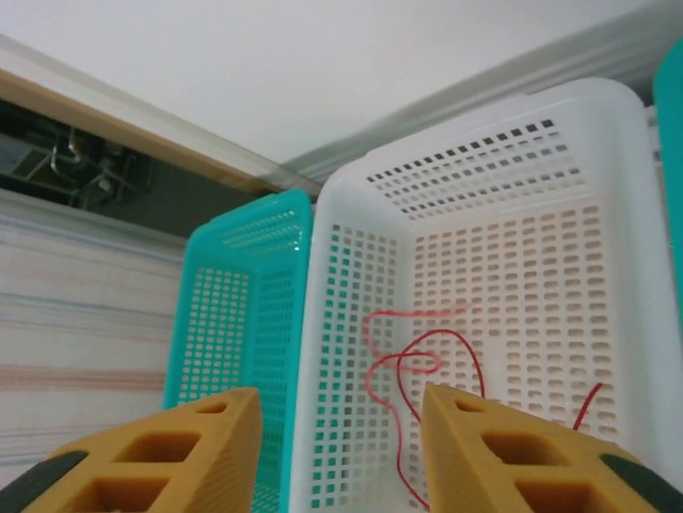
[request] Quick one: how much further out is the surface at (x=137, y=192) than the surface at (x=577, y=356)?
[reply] approx. 127.7 inches
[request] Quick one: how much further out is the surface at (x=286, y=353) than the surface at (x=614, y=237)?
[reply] approx. 9.6 inches
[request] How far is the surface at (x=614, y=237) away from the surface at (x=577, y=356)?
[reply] approx. 3.6 inches
